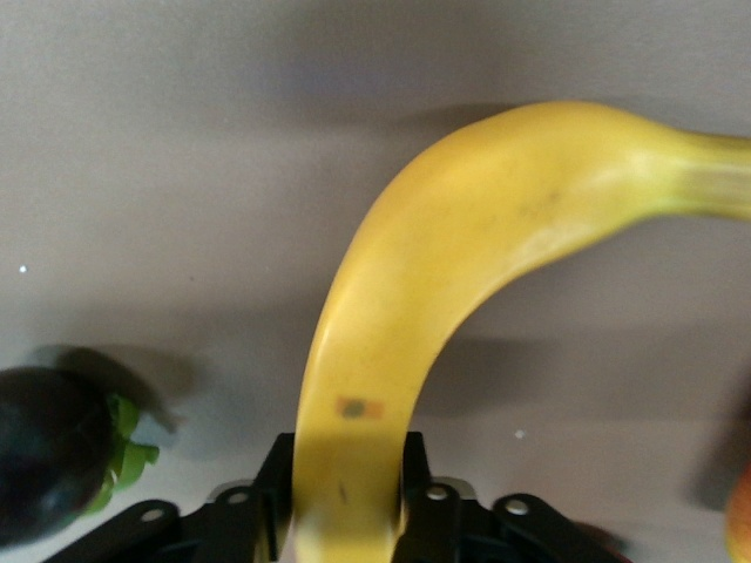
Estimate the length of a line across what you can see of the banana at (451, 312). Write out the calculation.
Real size ~ 12.7 cm
Edge pixels: (294, 460), (653, 122)
Size in pixels = sqrt((653 - 294)**2 + (460 - 122)**2) = 493 px
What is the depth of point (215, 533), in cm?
9.7
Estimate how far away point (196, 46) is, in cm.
11.8
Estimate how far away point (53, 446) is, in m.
0.15
